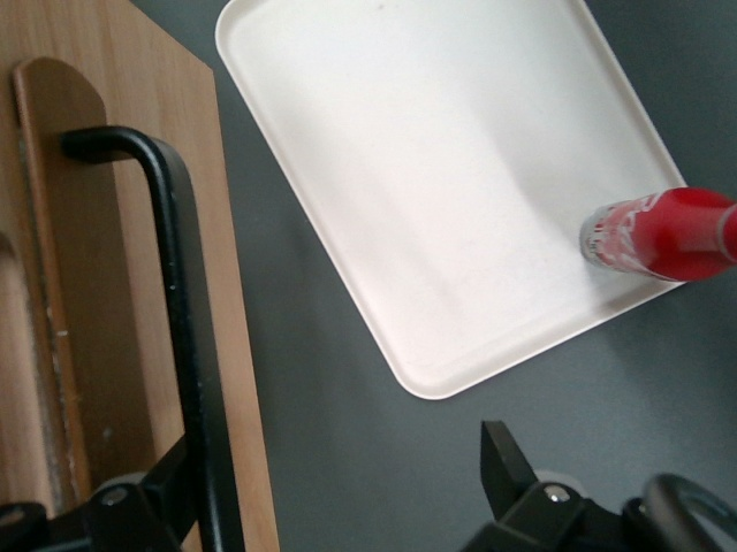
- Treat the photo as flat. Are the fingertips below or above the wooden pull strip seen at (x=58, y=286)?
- Below.
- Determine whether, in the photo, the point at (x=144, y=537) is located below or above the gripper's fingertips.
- Below.
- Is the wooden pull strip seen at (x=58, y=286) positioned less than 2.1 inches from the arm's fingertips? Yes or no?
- No.
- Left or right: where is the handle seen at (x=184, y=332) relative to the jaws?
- Left.
